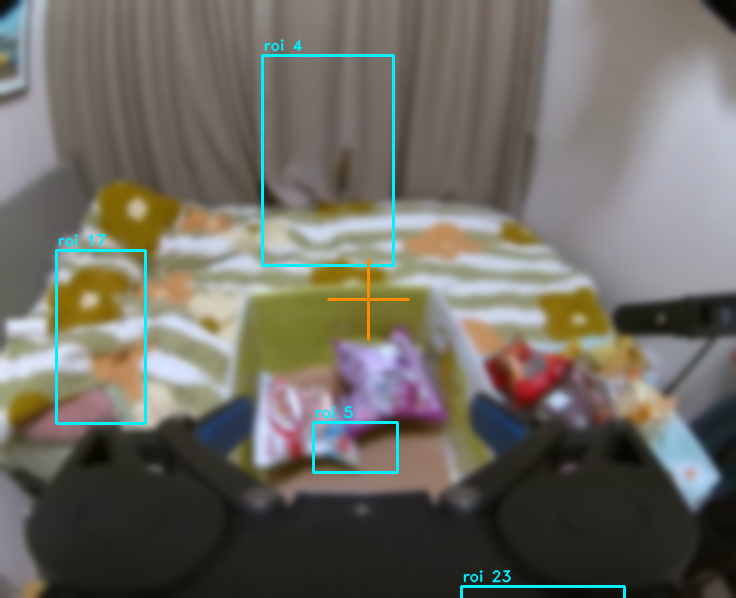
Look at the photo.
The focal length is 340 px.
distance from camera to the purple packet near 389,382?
I'd say 39.1 centimeters.
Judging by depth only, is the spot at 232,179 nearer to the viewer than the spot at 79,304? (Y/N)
N
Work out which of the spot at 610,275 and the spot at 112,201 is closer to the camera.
The spot at 112,201 sits closer.
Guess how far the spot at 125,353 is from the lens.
I'd estimate 67.9 centimeters.
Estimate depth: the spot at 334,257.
108.0 centimeters or so.
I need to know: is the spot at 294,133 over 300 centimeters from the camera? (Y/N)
N
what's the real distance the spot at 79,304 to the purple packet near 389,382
Around 91.0 centimeters.
